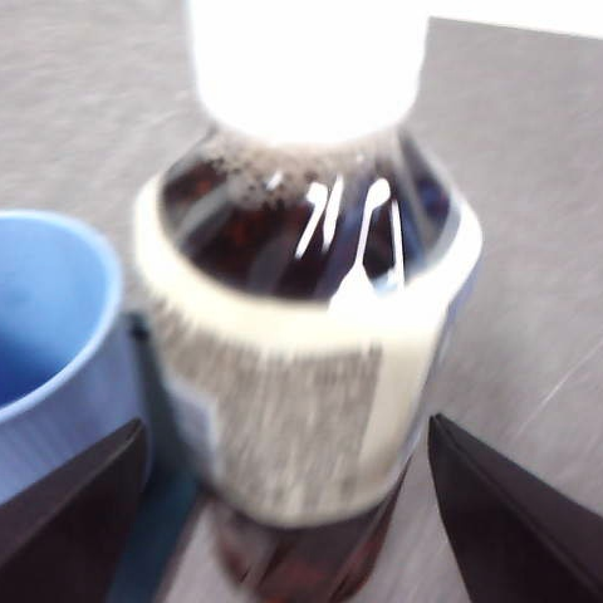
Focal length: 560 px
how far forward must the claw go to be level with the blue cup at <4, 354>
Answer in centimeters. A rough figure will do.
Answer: Approximately 9 cm
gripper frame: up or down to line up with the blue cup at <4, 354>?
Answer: Down
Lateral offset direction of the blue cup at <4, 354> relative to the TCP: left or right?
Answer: Left
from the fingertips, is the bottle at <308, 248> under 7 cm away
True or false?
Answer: True
